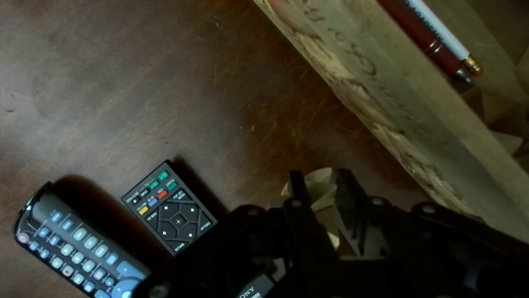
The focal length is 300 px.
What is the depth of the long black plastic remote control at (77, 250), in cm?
22.6
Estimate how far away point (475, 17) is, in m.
0.212
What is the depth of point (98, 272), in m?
0.216
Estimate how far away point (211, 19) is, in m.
0.222
